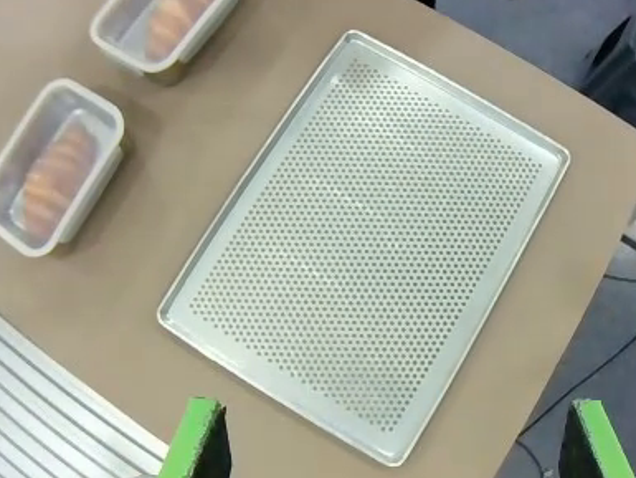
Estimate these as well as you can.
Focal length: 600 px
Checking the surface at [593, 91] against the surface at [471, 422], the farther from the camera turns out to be the surface at [593, 91].
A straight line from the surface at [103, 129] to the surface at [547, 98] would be 53.9 cm long.
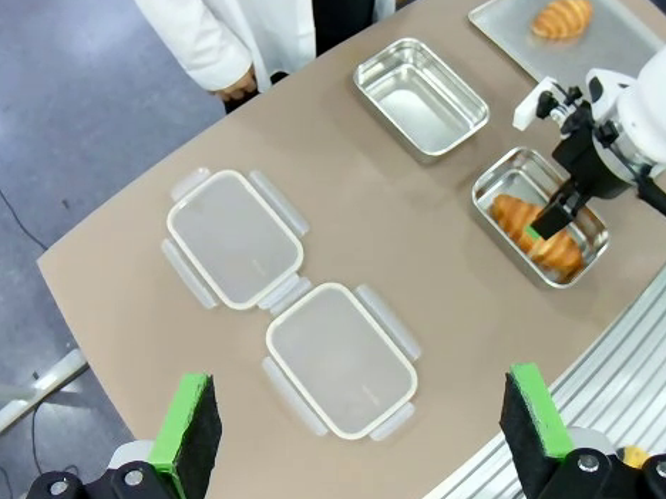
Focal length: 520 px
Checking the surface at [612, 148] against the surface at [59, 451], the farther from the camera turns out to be the surface at [59, 451].
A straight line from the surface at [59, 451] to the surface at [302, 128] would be 141.0 cm long.
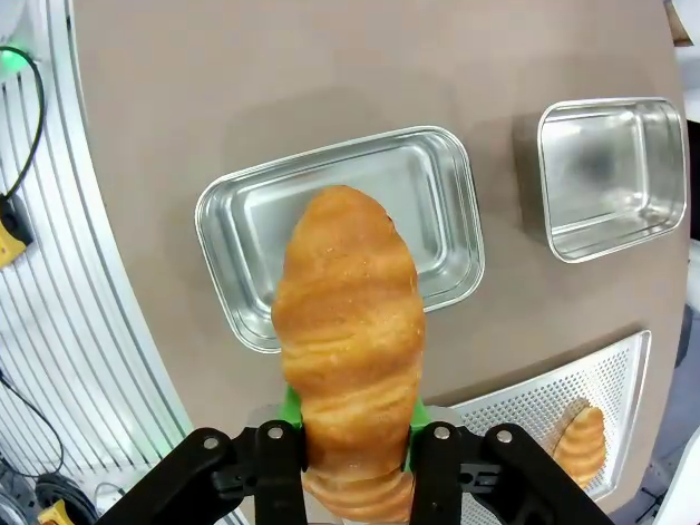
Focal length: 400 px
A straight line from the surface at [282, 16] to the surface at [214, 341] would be 27.3 cm long.
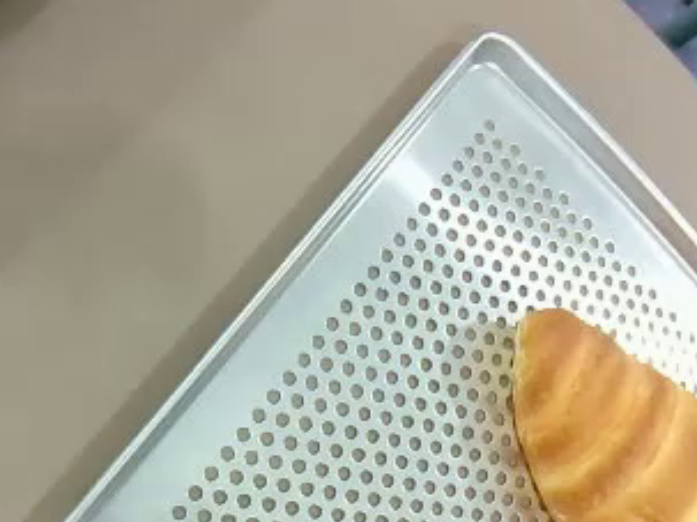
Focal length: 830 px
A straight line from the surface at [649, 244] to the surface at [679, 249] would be 1.5 cm long.
